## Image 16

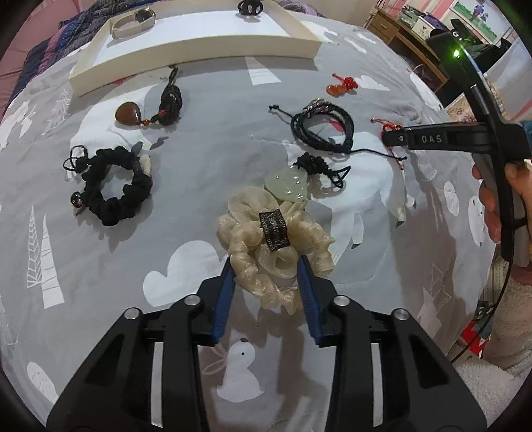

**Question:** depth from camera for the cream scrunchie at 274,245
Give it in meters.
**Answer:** From where the picture was taken, the cream scrunchie at 274,245 is about 0.128 m away.

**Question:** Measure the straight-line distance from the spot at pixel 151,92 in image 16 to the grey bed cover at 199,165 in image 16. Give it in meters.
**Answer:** The grey bed cover at 199,165 in image 16 lies at a distance from the spot at pixel 151,92 in image 16 of about 0.110 m.

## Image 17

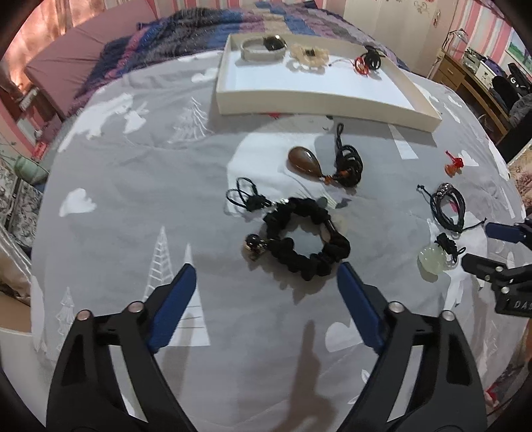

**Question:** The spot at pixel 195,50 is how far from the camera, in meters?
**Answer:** The spot at pixel 195,50 sits 0.768 m from the camera.

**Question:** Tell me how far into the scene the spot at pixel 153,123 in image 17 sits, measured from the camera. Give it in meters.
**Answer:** From the lens, the spot at pixel 153,123 in image 17 is about 0.213 m away.

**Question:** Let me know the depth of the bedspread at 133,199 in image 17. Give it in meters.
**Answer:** The distance from the camera to the bedspread at 133,199 in image 17 comes out to 0.169 m.

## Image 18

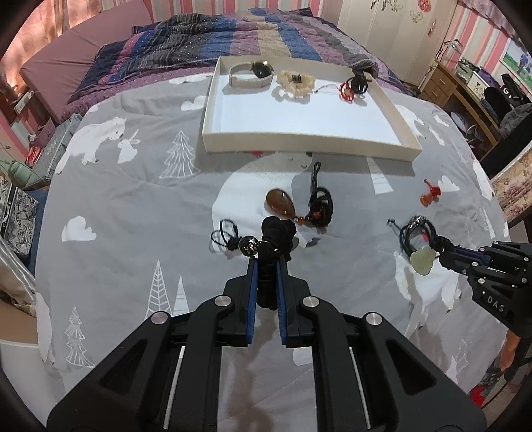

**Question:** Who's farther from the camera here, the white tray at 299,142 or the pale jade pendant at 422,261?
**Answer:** Comparing the white tray at 299,142 with the pale jade pendant at 422,261, the object at greater depth is the white tray.

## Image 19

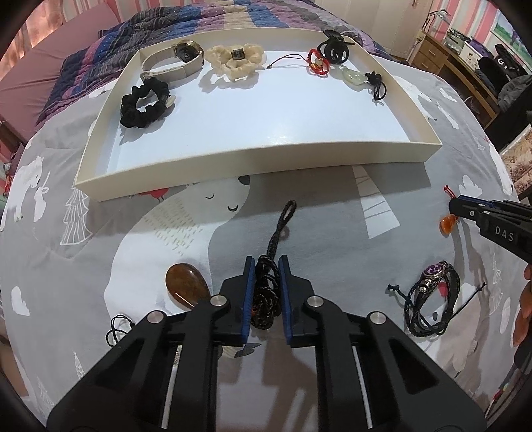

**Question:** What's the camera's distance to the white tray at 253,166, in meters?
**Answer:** Looking through the camera, the white tray at 253,166 is about 0.137 m away.

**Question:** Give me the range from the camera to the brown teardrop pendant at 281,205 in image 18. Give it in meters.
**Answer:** From the lens, the brown teardrop pendant at 281,205 in image 18 is about 0.213 m away.

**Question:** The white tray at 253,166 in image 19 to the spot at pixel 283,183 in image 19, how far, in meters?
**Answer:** The distance from the white tray at 253,166 in image 19 to the spot at pixel 283,183 in image 19 is 0.026 m.

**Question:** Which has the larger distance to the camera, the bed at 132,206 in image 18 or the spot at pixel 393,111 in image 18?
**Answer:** Comparing the spot at pixel 393,111 in image 18 and the bed at 132,206 in image 18, the more distant object is the spot at pixel 393,111 in image 18.

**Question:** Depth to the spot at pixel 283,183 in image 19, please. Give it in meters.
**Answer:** The estimated depth of the spot at pixel 283,183 in image 19 from the camera is 0.148 m.

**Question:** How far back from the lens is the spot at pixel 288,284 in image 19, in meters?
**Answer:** The range from the camera to the spot at pixel 288,284 in image 19 is 0.088 m.

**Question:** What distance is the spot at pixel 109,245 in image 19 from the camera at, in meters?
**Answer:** Looking through the camera, the spot at pixel 109,245 in image 19 is about 0.123 m away.

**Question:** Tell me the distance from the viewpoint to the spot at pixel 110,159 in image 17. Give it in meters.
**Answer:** Measured from the camera, the spot at pixel 110,159 in image 17 is 0.190 m away.

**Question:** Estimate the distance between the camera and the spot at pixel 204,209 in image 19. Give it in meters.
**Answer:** The spot at pixel 204,209 in image 19 appears at a camera distance of 0.138 m.

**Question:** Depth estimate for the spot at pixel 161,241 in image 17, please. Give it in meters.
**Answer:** Along the camera's viewing axis, the spot at pixel 161,241 in image 17 is 0.155 m out.

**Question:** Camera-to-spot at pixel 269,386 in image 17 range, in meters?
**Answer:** The estimated depth of the spot at pixel 269,386 in image 17 from the camera is 0.112 m.

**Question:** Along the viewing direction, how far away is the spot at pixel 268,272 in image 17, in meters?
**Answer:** The range from the camera to the spot at pixel 268,272 in image 17 is 0.149 m.

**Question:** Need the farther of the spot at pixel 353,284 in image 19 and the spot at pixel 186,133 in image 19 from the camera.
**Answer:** Of the spot at pixel 353,284 in image 19 and the spot at pixel 186,133 in image 19, the camera is farther from the spot at pixel 186,133 in image 19.

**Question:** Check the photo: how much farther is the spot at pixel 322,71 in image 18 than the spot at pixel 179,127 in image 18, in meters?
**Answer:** How much farther the spot at pixel 322,71 in image 18 is than the spot at pixel 179,127 in image 18 from the camera: 0.080 m.

